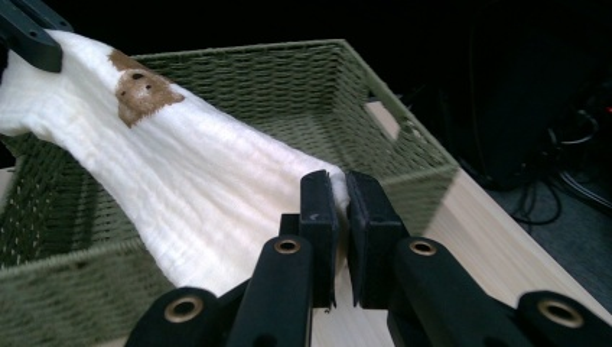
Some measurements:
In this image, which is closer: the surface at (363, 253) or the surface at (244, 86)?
The surface at (363, 253).
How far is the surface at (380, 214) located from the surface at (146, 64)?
Around 375mm.
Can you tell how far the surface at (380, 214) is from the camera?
Around 77mm.
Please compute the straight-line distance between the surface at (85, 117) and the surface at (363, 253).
Around 180mm.
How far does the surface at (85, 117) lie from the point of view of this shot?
Around 177mm.
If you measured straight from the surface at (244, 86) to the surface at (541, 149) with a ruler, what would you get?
Around 1293mm.
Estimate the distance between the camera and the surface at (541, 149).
Around 1227mm.
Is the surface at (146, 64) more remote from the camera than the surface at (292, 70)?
No.
